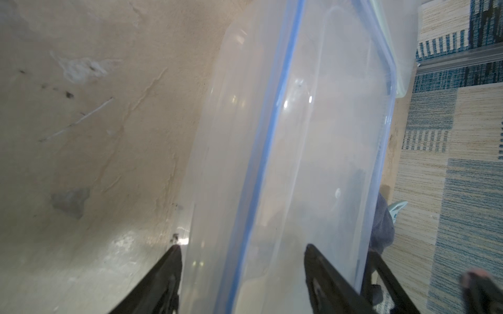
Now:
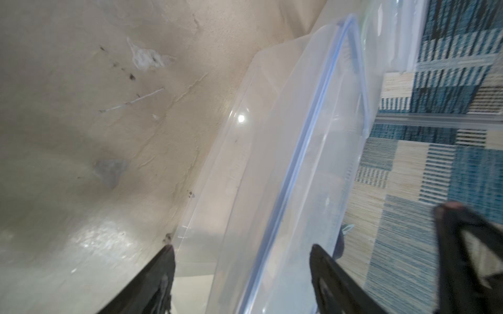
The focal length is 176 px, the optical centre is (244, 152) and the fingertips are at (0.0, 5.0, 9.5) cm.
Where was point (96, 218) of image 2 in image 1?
[67, 253]
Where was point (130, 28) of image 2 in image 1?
[50, 39]
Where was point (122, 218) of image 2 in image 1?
[99, 246]
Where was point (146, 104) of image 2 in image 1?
[94, 121]
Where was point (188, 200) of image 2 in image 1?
[176, 214]
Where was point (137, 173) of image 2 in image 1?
[104, 197]
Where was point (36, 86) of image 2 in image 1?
out of view
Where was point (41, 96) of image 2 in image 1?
out of view
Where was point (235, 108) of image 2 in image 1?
[213, 100]
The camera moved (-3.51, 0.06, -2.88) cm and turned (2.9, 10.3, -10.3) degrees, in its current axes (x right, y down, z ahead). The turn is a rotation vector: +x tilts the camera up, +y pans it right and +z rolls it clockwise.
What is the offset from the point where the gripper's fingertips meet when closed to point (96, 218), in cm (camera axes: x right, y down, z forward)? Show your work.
In image 1: (67, 253)
Lens distortion: small
Corrected for the turn = (67, 253) rotated by (-2.9, -10.3, 10.3) degrees = (-43, 247)
Shift in x = -43 - 96 = -139 px
Pixels from centre = -43 - 244 = -287 px
Depth = (focal length * move right - pixels from centre * move ahead) / shift = (176 * (-3.51) - (-287) * (-2.88)) / (-139) = (-617.76 - 826.56) / (-139) = -1444.32 / (-139) = 10.4 cm
Right of the camera ~ -8.7 cm
Down from the camera ~ 3.7 cm
From the fingertips = (right, down, depth) - fingertips = (-8.7, 3.7, 10.4) - (0.0, 5.0, 9.5) = (-8.7, -1.3, 0.9) cm
Between the fingers? no
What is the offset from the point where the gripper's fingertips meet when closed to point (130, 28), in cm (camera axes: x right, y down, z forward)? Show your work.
In image 1: (50, 39)
Lens distortion: small
Corrected for the turn = (50, 39) rotated by (-2.9, -10.3, 10.3) degrees = (4, -16)
Shift in x = 4 - 130 = -126 px
Pixels from centre = 4 - 244 = -240 px
Depth = (focal length * move right - pixels from centre * move ahead) / shift = (176 * (-3.51) - (-240) * (-2.88)) / (-126) = (-617.76 - 691.2) / (-126) = -1308.96 / (-126) = 10.4 cm
Right of the camera ~ -6.7 cm
Down from the camera ~ -6.9 cm
From the fingertips = (right, down, depth) - fingertips = (-6.7, -6.9, 10.4) - (0.0, 5.0, 9.5) = (-6.7, -11.9, 0.9) cm
Between the fingers? no
